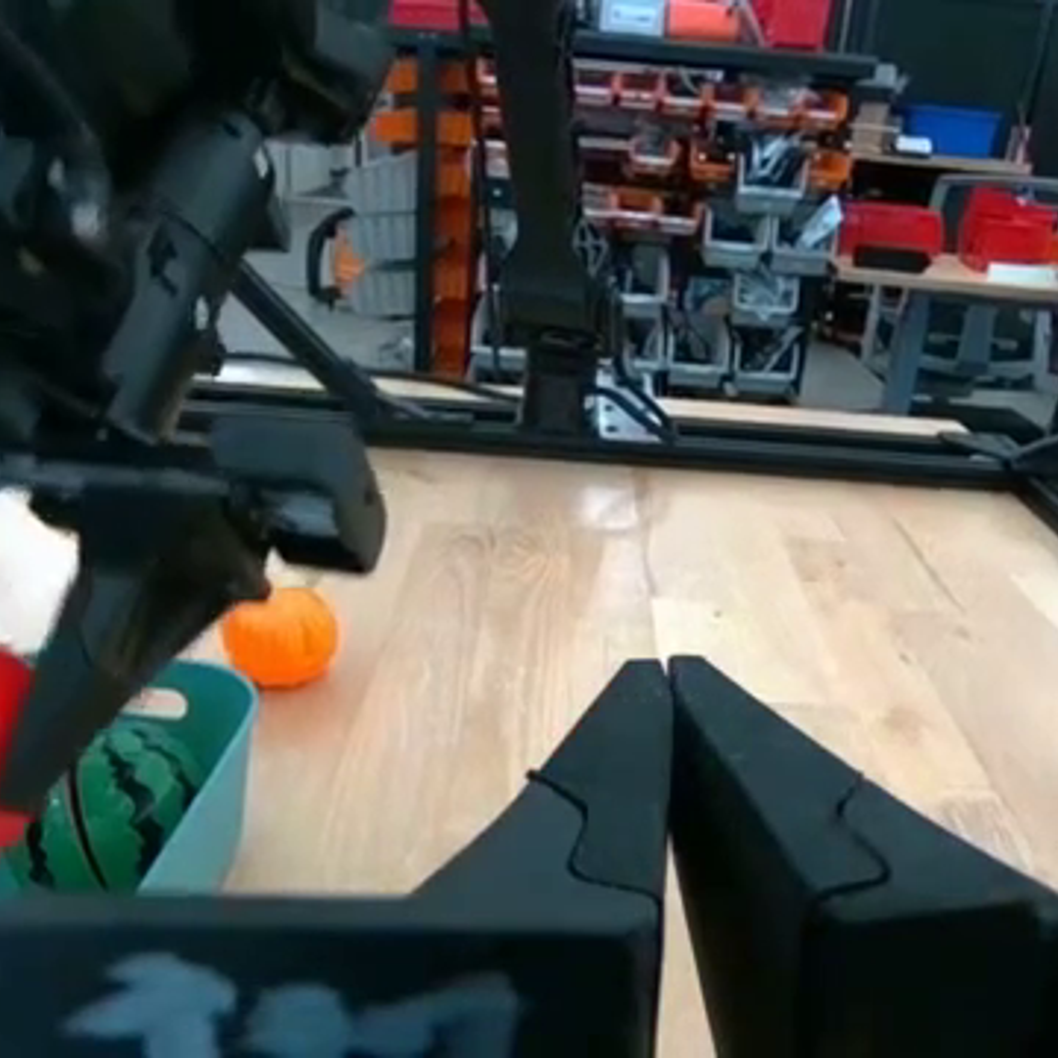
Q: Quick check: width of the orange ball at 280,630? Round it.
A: About 5 cm, judging by the image.
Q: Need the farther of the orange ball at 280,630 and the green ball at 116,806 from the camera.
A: The orange ball is further.
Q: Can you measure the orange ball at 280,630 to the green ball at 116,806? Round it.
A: Roughly 15 cm in a straight line.
